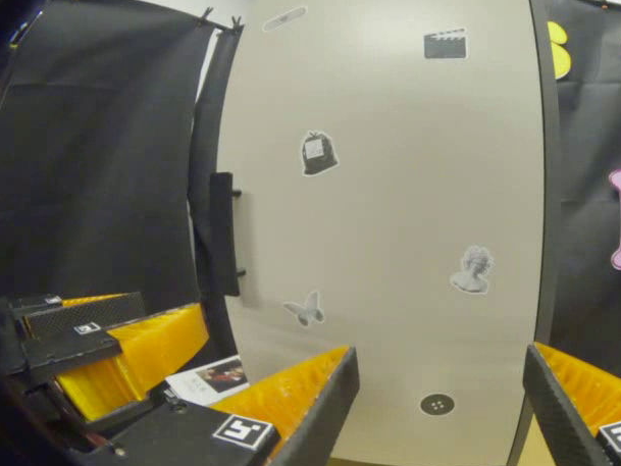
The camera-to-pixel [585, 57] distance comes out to 51.4 cm.
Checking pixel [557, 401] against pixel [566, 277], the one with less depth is pixel [557, 401].
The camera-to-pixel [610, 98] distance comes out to 48.6 cm.
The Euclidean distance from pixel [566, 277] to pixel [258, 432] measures 76.9 cm.
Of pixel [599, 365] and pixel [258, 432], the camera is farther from pixel [599, 365].
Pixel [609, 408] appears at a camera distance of 5.5 cm.
